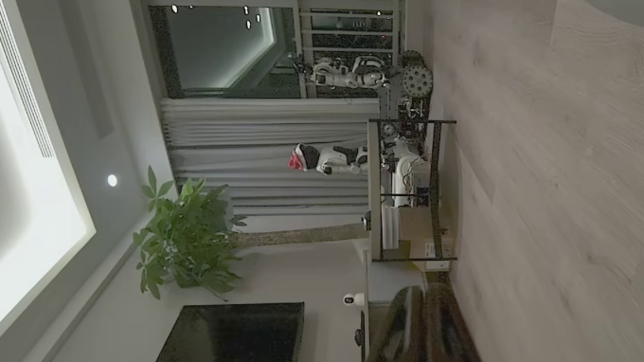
point (196, 3) distance from viewpoint:
4.2 m
front-most of point (169, 53), point (475, 310):
point (475, 310)
farther one between point (266, 342) and point (526, 193):
point (266, 342)
point (348, 81) depth (from camera):
3.5 m
